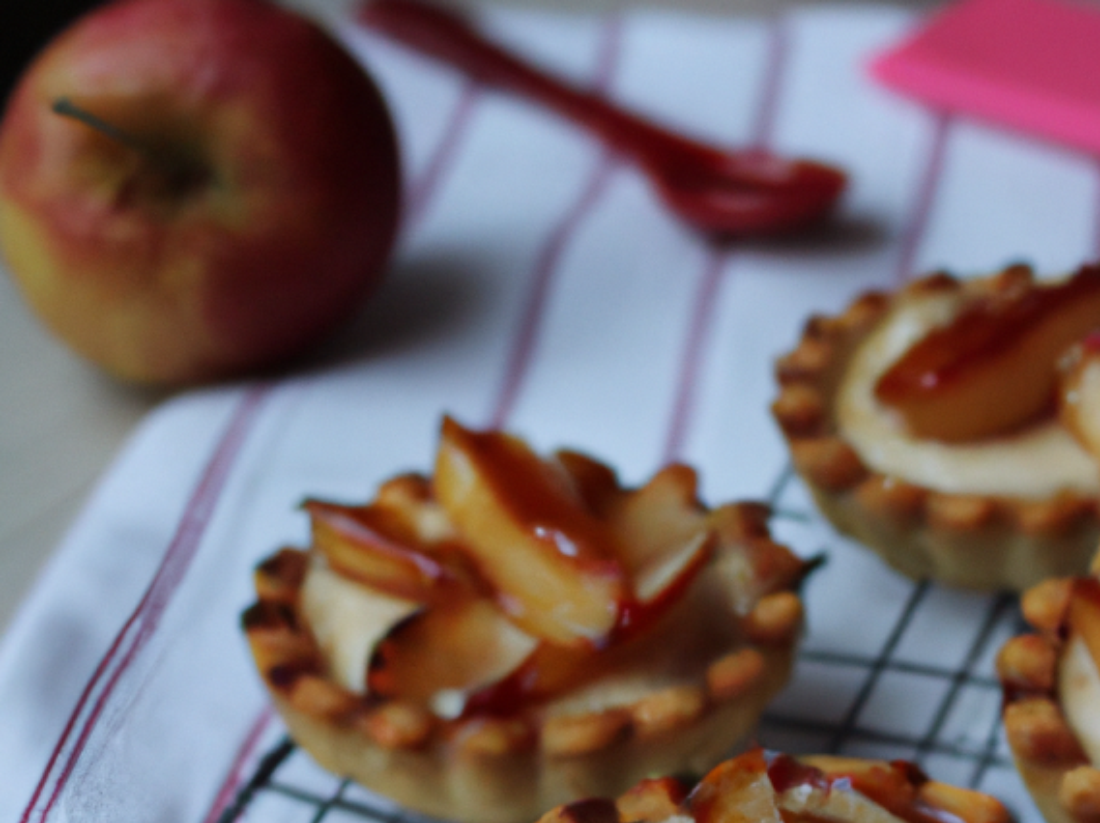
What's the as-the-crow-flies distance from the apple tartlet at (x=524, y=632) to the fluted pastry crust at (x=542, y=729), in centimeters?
1.8
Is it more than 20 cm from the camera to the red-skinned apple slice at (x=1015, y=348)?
yes
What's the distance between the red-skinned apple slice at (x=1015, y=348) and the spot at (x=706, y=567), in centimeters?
7.6
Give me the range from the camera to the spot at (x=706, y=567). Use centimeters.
39.8
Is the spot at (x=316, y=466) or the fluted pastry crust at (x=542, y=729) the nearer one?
fluted pastry crust at (x=542, y=729)
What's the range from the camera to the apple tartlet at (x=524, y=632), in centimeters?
37.6
